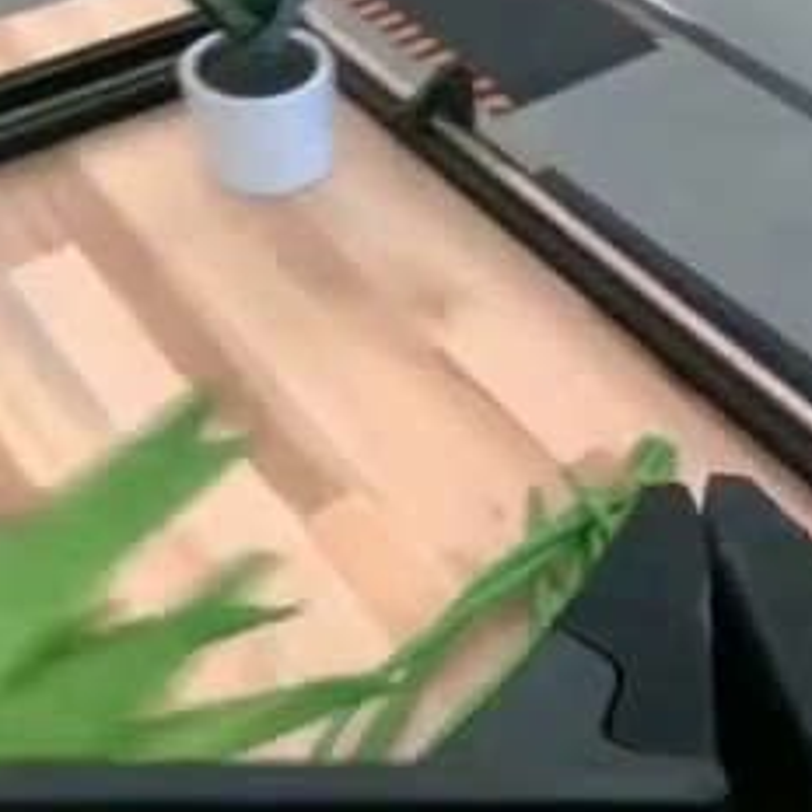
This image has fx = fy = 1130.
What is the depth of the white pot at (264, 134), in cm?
74.3
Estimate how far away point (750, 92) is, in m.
2.560
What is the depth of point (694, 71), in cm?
260.6
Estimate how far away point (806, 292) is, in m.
2.089
